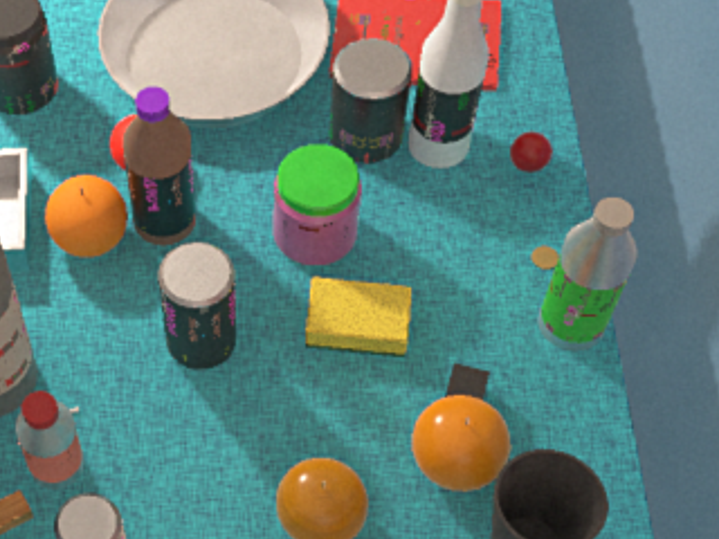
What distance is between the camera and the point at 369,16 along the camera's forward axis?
58.64 inches

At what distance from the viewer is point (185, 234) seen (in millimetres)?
1331

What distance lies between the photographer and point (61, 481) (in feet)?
3.854

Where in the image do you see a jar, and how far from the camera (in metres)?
(12, 50), 1.320 metres

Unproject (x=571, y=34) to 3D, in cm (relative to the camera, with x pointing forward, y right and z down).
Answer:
(190.5, 27.5, -31.1)

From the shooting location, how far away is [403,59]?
4.355 feet

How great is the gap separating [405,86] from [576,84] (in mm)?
622

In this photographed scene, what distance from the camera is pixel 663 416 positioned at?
1.542 metres

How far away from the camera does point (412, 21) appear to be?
148.9 centimetres

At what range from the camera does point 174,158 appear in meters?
1.223

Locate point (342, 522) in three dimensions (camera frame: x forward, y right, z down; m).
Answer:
(1.127, -0.014, 0.207)

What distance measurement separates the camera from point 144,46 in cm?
146.0

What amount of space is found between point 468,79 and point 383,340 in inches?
9.89
